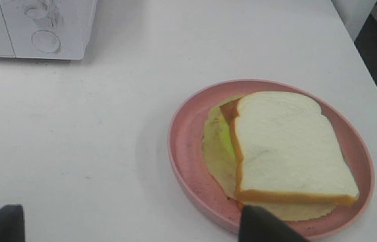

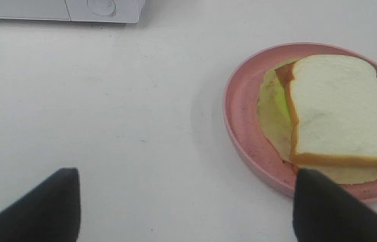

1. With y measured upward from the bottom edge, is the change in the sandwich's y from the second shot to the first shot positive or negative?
negative
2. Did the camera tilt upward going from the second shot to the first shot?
yes
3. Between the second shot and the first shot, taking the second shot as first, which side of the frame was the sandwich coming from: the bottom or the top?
the top
